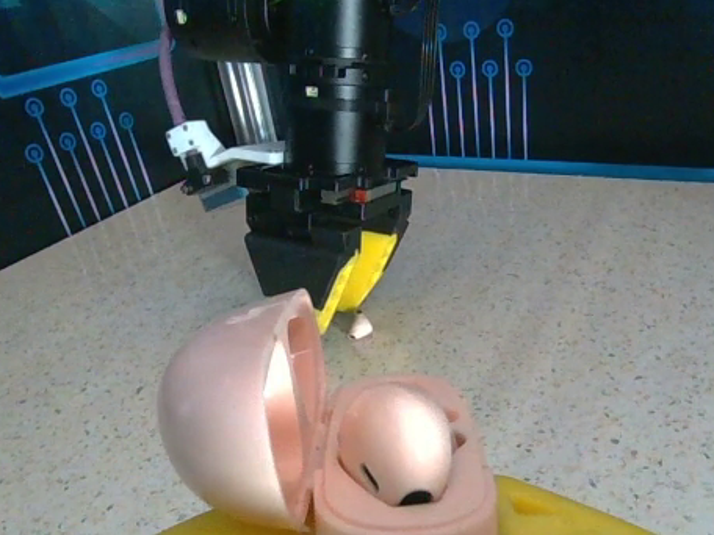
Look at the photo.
Prompt: Copying the photo's arrangement of the lid and the earbud at x=396, y=448 onto a shelf, which side would the lid occupy, right or left?
Response: left

Prompt: Swinging the camera to the right, is the lid lost from view earlier or later than the middle of the current shot?
Response: earlier

